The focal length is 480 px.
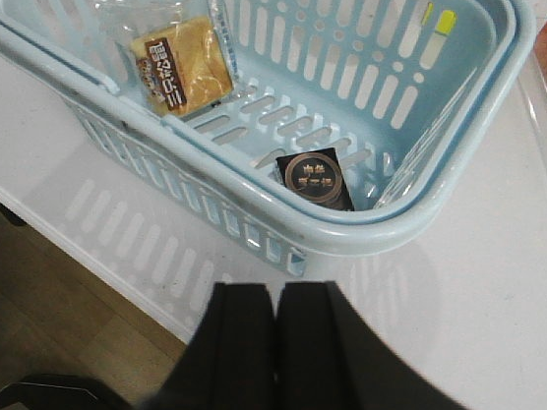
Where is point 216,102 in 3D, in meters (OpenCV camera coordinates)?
(-0.054, -0.098, 0.462)

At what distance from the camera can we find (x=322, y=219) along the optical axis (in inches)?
8.95

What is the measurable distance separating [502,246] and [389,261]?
0.334 feet

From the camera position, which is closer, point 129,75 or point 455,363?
point 455,363

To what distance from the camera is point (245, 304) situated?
0.346 ft

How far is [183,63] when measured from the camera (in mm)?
409

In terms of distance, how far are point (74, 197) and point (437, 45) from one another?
323 millimetres

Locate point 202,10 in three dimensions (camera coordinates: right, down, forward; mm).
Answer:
(-60, -163, 401)

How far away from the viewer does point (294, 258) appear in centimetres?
35.3

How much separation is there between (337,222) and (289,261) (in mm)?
138

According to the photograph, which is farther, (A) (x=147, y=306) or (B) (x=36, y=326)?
(B) (x=36, y=326)

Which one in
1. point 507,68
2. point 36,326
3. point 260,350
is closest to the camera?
point 260,350

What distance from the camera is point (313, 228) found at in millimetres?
225

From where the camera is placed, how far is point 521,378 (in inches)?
15.04

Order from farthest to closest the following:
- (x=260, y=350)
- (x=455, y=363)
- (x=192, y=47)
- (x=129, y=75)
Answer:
(x=129, y=75) → (x=192, y=47) → (x=455, y=363) → (x=260, y=350)

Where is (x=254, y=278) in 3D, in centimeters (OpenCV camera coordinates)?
(-1.6, 6.1, 40.5)

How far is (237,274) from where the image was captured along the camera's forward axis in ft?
1.328

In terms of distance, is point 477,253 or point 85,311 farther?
point 85,311

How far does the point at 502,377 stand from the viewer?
0.382 metres

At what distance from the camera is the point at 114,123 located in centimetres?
25.9

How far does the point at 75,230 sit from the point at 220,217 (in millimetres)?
134

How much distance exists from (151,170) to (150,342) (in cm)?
82.4

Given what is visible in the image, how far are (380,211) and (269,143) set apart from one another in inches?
9.41
